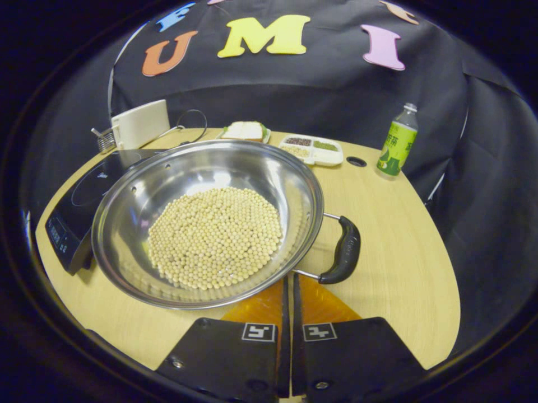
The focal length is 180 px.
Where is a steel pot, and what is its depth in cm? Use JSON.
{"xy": [305, 193], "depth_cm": 18.9}
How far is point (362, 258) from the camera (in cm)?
20.7
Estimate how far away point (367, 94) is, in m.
0.482
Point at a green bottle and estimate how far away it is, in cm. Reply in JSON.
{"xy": [397, 143], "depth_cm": 31.3}
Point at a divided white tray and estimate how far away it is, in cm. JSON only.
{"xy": [312, 150], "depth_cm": 41.5}
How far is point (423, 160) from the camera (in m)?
0.596
